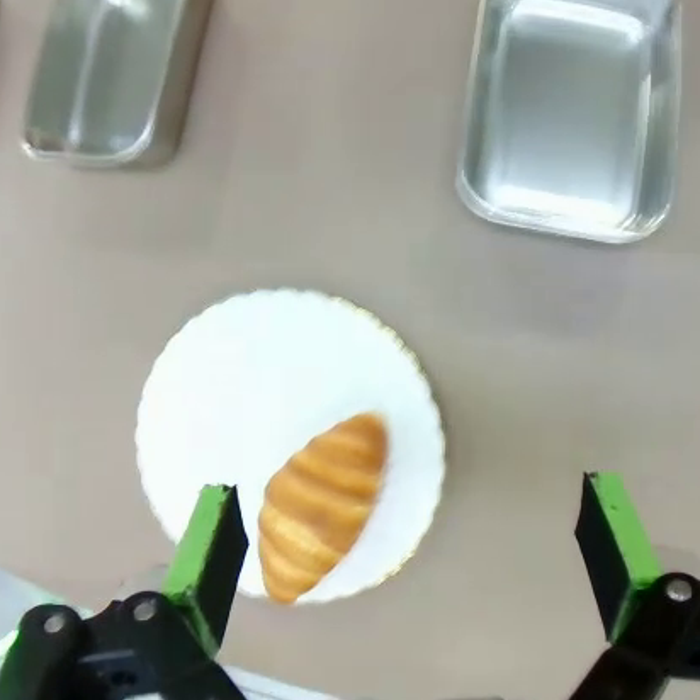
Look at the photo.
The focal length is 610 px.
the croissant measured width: 2.6 inches
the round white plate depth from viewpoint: 16.1 inches
